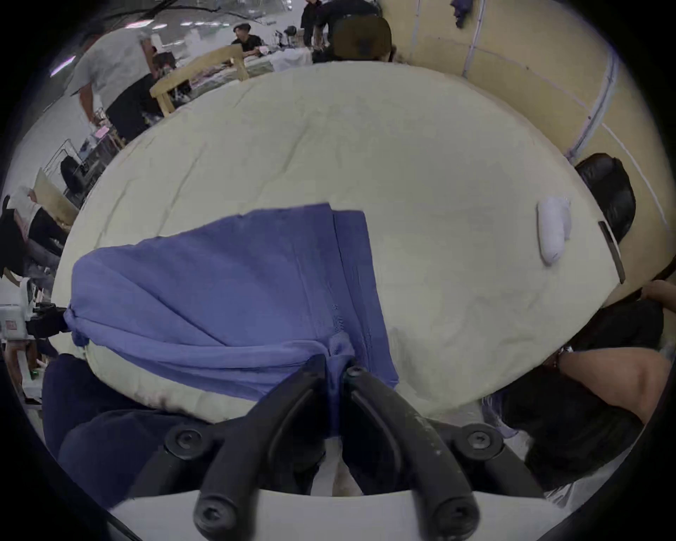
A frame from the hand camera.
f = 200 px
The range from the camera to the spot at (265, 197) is 20 centimetres.
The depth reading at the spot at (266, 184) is 21 centimetres.
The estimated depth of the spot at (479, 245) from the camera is 16 centimetres.
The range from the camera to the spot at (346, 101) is 30 centimetres.
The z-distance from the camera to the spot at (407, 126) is 25 centimetres.
